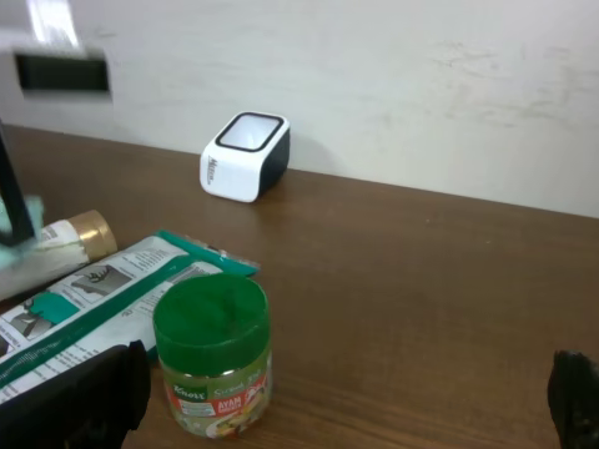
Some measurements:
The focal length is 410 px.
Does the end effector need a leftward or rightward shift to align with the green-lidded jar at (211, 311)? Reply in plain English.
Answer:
To line up with the green-lidded jar, the gripper must shift left.
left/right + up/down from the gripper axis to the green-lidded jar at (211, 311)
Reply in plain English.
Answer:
To center the green-lidded jar at (211, 311) on the tool axis, the gripper moves 0.075 m left and 0.073 m down.
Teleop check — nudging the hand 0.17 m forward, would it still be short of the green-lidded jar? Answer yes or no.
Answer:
No
